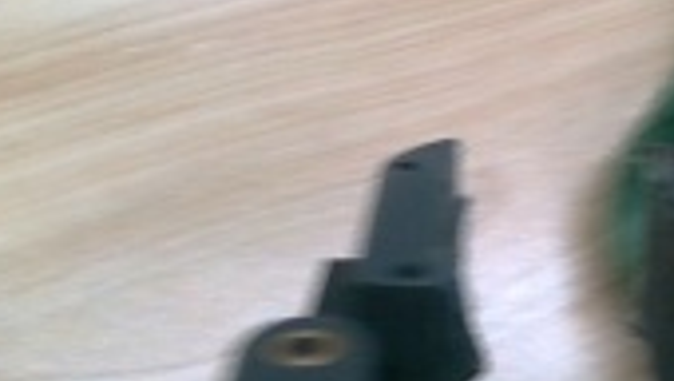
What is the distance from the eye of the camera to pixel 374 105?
0.509 feet

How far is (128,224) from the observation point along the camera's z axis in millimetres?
141

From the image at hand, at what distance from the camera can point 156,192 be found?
0.144 meters

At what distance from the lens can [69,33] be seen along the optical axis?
0.157m

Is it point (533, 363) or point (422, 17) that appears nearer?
point (533, 363)

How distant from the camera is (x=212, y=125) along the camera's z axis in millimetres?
150

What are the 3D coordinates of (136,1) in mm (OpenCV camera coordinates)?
(-35, -34, 161)

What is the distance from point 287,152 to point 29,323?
0.047 meters

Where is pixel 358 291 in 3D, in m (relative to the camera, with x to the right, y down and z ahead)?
(0.002, 0.009, 0.080)

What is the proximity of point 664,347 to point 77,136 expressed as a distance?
98 mm

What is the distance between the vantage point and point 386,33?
0.163m

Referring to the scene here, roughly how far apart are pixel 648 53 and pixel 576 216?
0.140 ft

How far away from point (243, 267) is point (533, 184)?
0.171ft

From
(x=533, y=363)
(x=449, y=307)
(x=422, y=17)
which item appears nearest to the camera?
(x=449, y=307)

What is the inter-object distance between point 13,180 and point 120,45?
0.030 metres

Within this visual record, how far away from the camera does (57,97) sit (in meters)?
0.151

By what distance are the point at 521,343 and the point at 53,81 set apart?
0.089 meters

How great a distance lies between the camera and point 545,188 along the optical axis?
150mm

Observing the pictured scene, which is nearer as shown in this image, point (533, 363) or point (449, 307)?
point (449, 307)

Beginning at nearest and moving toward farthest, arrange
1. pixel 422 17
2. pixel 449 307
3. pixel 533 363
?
pixel 449 307, pixel 533 363, pixel 422 17

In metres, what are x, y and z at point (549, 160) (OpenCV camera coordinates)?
(0.039, -0.005, 0.153)

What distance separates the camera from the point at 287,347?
7.4 centimetres
